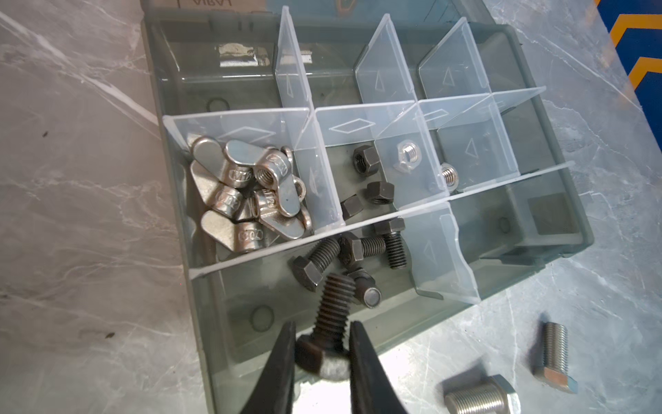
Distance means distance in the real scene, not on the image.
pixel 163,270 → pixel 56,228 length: 61 mm
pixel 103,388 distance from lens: 125 mm
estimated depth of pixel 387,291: 182 mm
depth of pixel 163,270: 143 mm
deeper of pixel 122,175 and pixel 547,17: pixel 547,17
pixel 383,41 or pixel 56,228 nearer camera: pixel 56,228
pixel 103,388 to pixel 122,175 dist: 113 mm
